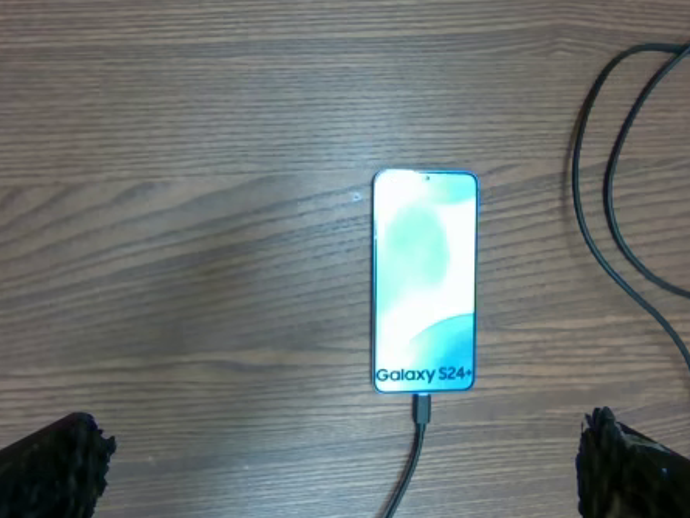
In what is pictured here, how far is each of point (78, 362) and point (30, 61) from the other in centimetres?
20.1

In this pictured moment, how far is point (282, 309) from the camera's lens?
355 mm

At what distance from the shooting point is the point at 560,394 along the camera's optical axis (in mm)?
383

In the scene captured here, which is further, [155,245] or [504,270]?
[504,270]

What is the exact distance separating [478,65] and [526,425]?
271mm

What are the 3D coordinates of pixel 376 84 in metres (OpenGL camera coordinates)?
(0.022, 0.123, -0.357)

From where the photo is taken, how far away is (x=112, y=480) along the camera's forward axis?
1.132ft

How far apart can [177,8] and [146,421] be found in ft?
0.92

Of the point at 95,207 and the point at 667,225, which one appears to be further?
the point at 667,225

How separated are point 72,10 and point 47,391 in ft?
0.83

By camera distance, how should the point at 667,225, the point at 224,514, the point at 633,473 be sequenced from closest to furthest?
1. the point at 633,473
2. the point at 224,514
3. the point at 667,225

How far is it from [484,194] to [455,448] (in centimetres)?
19.0

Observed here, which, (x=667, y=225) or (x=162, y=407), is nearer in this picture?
(x=162, y=407)

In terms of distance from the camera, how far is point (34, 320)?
0.34 metres

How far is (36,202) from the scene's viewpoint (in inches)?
13.10

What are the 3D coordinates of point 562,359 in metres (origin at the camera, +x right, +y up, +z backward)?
(0.166, -0.077, -0.382)

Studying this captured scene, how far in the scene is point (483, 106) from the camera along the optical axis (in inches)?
14.46

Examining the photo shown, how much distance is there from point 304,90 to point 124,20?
4.99 inches

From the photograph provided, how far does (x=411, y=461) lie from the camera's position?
1.200 feet

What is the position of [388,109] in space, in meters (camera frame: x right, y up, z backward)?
(0.031, 0.106, -0.359)

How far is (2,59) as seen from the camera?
328mm

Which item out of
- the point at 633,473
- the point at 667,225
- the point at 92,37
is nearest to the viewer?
the point at 633,473

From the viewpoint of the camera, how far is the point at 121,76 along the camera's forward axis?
33.7 centimetres
